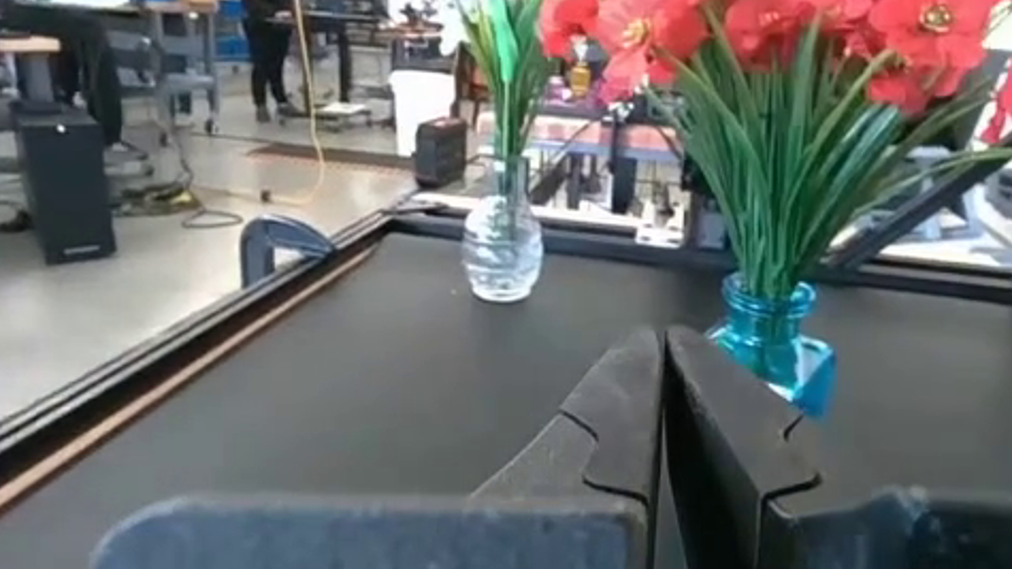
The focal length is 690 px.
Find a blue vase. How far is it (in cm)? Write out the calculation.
Location: (774, 342)
Edge pixels: (720, 321), (836, 358)
Apparent span = √((836 − 720)² + (358 − 321)²) = 122 px
Physical span ≈ 6.5 cm
Distance = focal length × physical span / apparent span = 690 × 6.5 / 122 = 36.8 cm
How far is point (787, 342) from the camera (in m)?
0.36
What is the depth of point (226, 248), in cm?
333.2
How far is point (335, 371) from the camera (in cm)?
50.3
